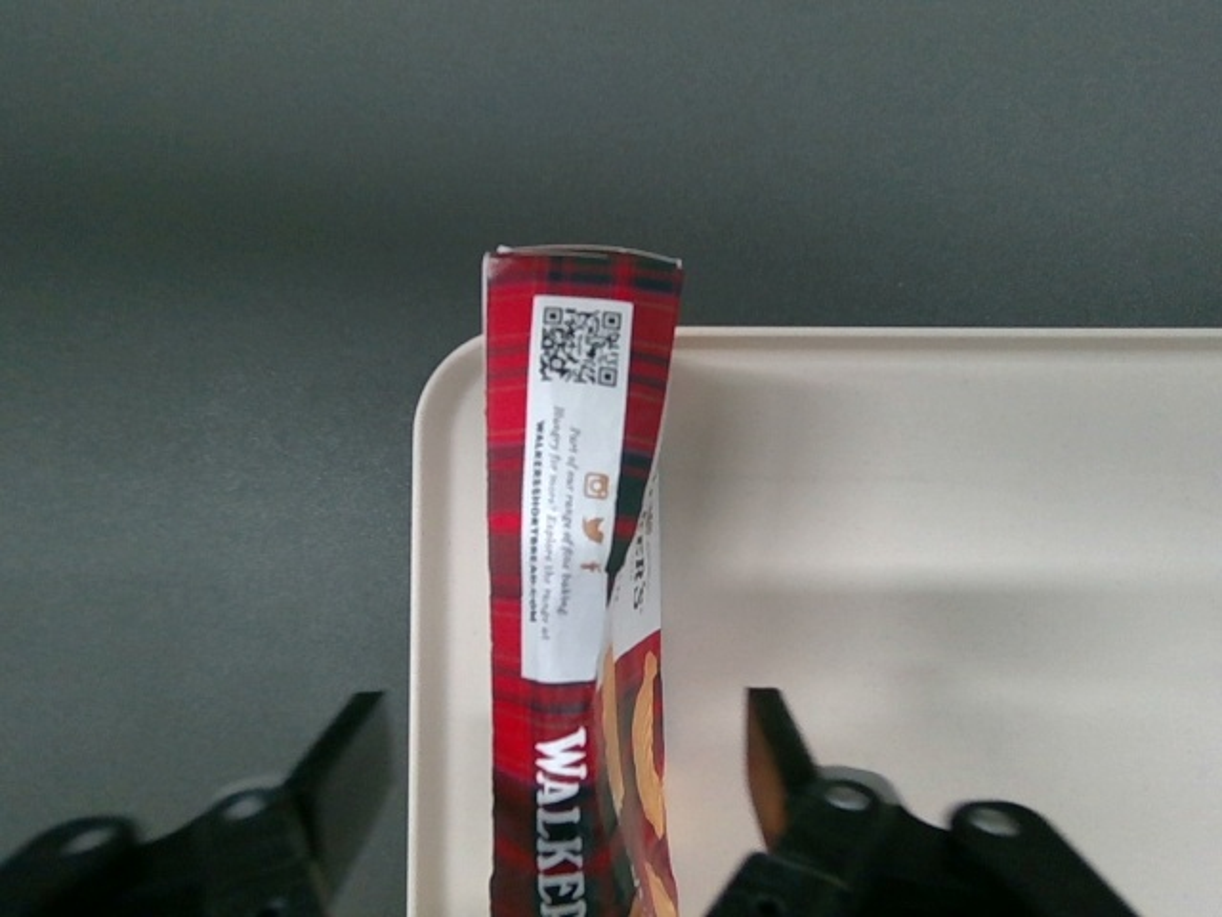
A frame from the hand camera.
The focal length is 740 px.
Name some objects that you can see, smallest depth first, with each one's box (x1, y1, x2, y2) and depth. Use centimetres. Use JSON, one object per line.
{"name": "red plaid cookie box", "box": [485, 246, 682, 917], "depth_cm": 12.4}
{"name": "white plastic tray", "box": [409, 329, 1222, 917], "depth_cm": 24.6}

